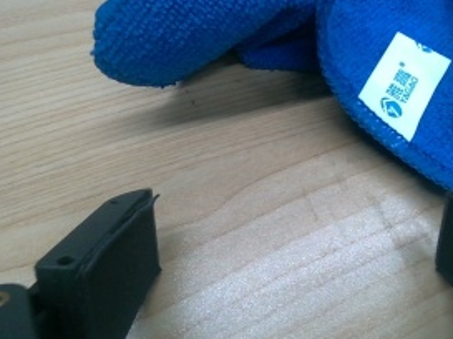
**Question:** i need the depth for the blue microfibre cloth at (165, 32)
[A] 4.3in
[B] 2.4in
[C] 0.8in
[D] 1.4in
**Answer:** [A] 4.3in

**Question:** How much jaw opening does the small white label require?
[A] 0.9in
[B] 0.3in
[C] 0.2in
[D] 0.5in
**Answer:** [A] 0.9in

